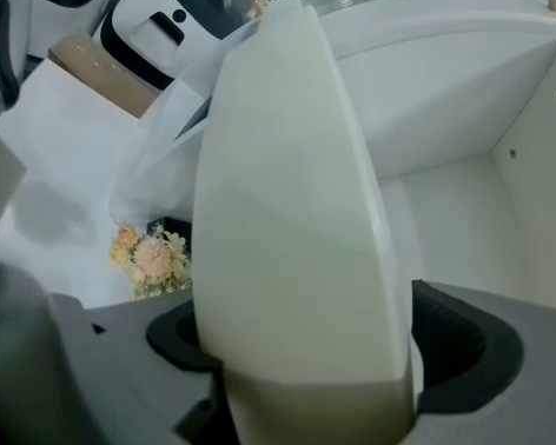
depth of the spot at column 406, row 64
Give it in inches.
3.0 in

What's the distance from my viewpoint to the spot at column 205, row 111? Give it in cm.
30.6 cm

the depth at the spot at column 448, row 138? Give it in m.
0.149 m

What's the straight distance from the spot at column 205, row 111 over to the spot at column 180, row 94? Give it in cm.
11.1 cm

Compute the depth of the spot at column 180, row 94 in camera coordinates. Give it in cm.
33.2 cm

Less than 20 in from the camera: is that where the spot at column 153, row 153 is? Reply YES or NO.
YES

